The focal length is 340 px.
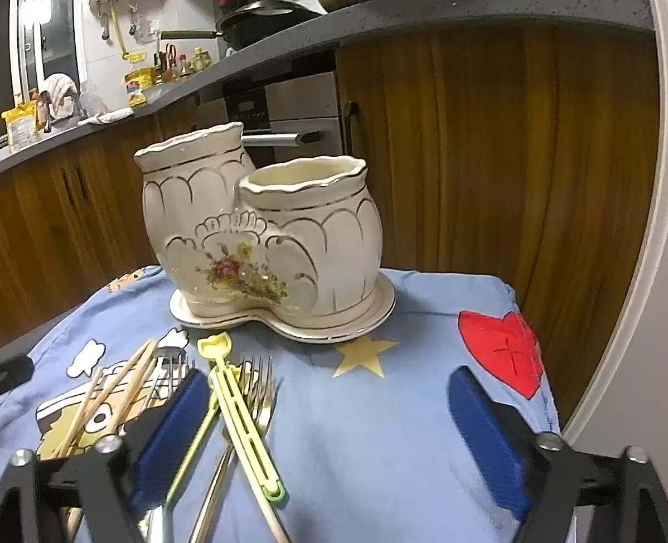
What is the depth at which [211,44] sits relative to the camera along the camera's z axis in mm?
1422

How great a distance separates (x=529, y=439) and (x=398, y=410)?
121 millimetres

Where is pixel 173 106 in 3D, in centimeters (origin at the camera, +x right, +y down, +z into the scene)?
(-55.0, -57.7, 99.8)

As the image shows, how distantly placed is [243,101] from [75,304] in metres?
1.133

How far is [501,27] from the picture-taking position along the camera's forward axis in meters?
0.257

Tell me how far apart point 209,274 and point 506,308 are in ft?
0.755

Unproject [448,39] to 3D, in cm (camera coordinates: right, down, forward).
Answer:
(13.1, -26.5, 31.0)

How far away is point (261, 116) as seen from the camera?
25.35 inches

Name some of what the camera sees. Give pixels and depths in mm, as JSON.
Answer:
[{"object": "blue cloth", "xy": [386, 476], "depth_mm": 146}, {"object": "two-pot ceramic holder", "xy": [275, 242], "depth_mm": 191}]

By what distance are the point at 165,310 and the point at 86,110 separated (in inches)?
65.66

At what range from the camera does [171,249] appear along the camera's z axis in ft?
0.697

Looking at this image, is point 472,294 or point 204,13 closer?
point 472,294

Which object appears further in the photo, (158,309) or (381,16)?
(381,16)

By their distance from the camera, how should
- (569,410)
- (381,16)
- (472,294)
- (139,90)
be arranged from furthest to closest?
1. (139,90)
2. (569,410)
3. (381,16)
4. (472,294)

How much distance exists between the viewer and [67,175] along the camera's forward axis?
3.213 ft

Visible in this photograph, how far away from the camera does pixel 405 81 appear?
381mm

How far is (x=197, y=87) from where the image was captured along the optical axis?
2.463ft

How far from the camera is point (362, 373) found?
21.1cm
